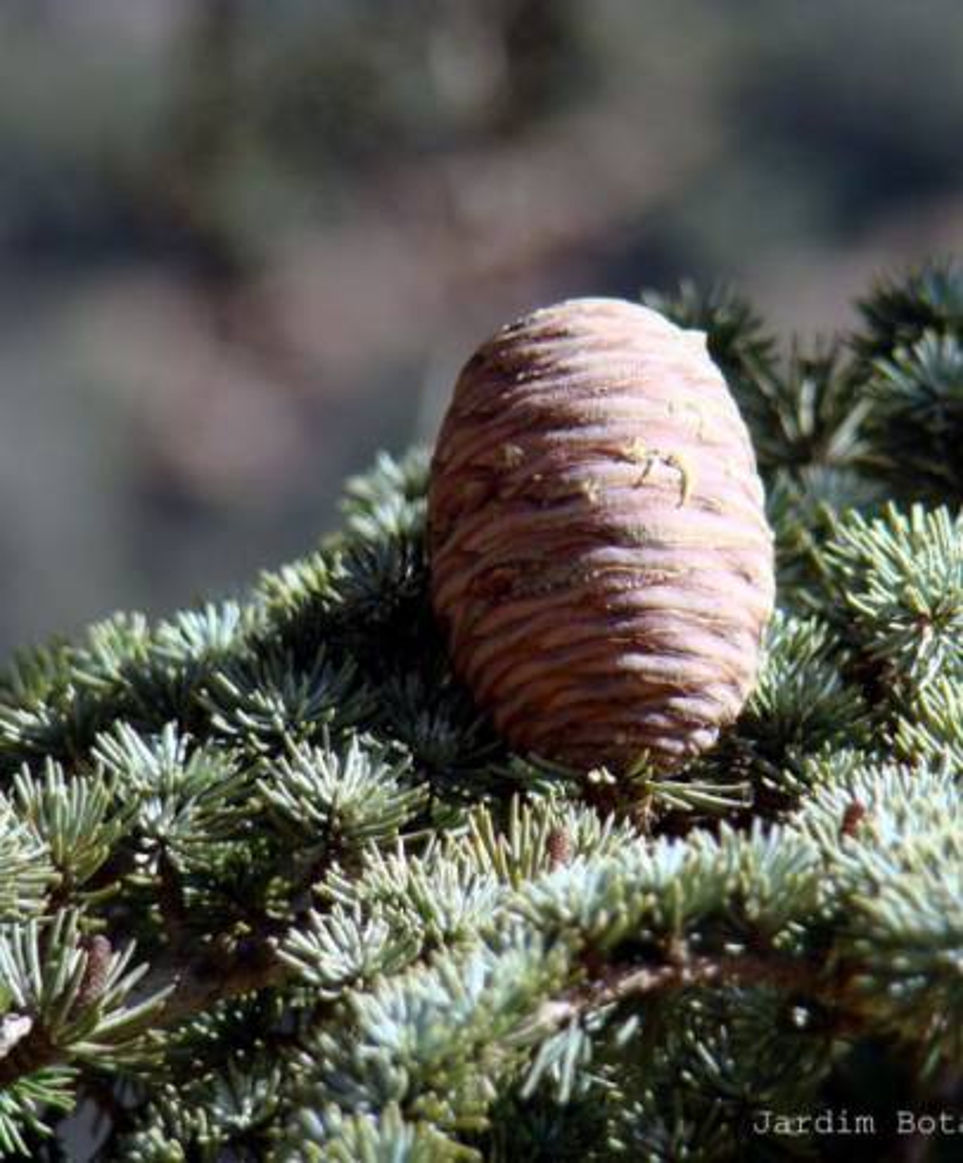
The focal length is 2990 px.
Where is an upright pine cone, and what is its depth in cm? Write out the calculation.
Location: (601, 537)
Opposite edges: (577, 300), (625, 765)
Size in pixels = √((625 - 577)² + (765 - 300)²) = 467 px
Physical size ≈ 7.2 cm
Distance = focal length × physical size / size in pixels = 2990 × 7.2 / 467 = 46.1 cm
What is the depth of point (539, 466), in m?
0.461
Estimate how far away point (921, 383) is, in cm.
54.8
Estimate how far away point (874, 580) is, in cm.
47.1
